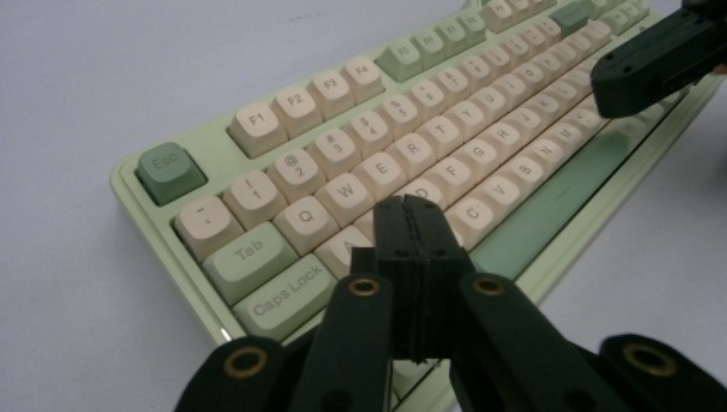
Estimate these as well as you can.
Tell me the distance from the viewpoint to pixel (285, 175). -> approx. 140 mm
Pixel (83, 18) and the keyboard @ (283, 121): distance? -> approx. 185 mm
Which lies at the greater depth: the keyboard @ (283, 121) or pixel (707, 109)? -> pixel (707, 109)
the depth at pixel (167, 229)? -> approx. 129 mm
